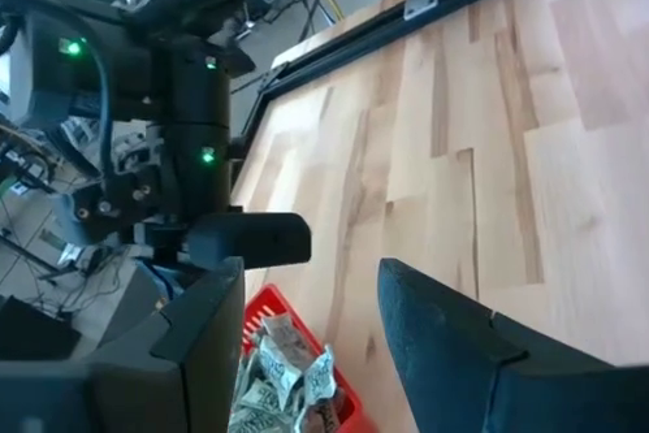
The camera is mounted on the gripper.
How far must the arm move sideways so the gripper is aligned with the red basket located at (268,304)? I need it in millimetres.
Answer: 16 millimetres left
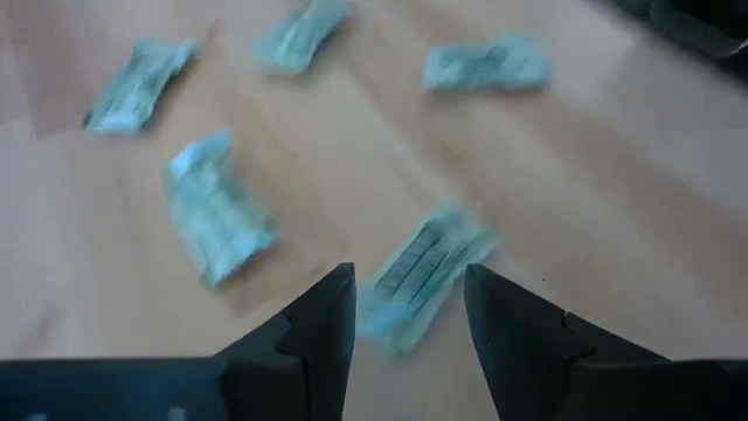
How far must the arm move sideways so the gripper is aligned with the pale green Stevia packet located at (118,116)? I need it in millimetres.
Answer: 124 millimetres left
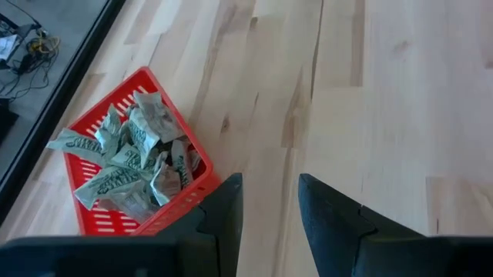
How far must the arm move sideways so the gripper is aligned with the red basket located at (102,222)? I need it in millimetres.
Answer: 131 millimetres left
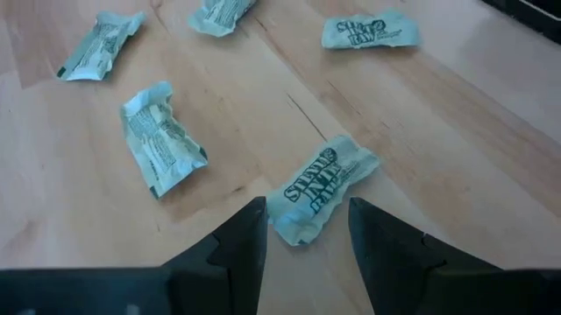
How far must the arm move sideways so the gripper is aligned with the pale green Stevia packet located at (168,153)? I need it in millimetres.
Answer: 61 millimetres left
